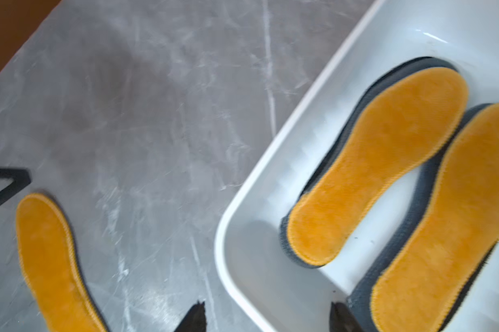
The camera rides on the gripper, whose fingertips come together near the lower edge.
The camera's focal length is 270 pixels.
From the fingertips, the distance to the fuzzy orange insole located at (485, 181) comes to 10 inches.
